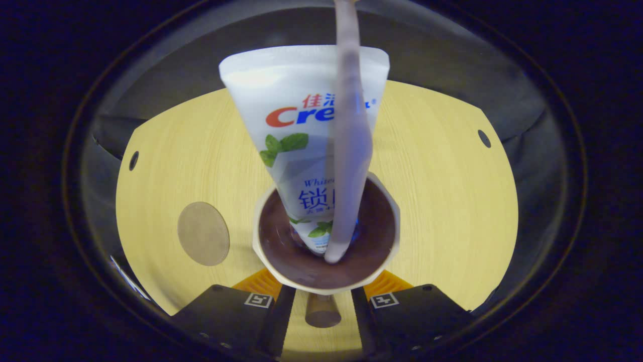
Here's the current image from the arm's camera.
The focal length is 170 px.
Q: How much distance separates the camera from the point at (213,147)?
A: 0.198 m
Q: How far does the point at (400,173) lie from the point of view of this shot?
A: 0.178 m
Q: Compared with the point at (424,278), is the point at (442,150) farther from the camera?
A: yep
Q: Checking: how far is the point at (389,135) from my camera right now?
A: 0.190 m
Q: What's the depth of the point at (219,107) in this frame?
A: 0.218 m
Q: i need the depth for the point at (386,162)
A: 0.181 m
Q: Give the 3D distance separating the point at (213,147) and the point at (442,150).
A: 0.341 m
